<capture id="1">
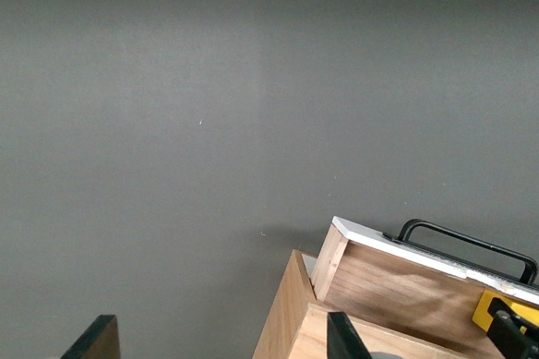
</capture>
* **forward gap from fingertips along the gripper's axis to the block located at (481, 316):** 0.28 m
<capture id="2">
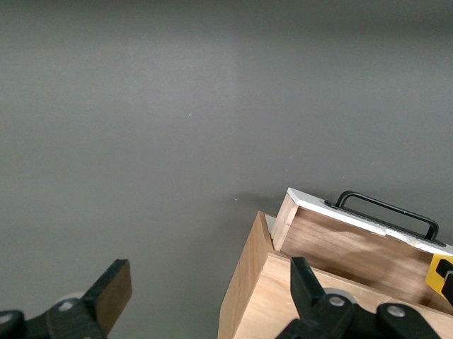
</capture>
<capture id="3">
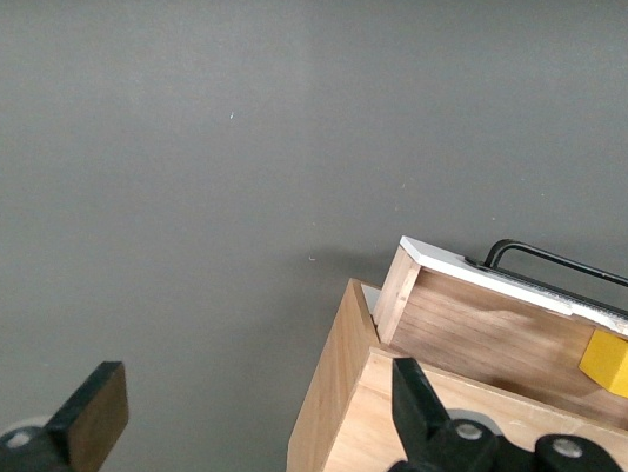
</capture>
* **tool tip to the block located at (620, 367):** 0.42 m
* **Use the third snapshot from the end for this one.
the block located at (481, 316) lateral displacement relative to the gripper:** 0.31 m to the right
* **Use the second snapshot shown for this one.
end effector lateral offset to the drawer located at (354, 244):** 0.23 m to the right
